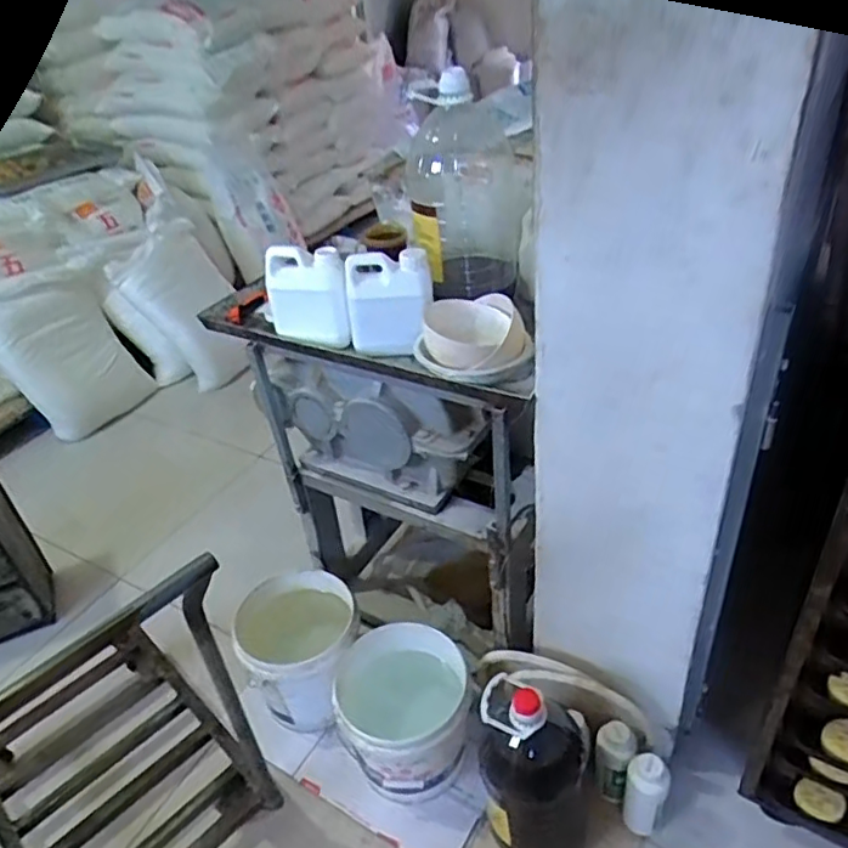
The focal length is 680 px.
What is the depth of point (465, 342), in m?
1.051
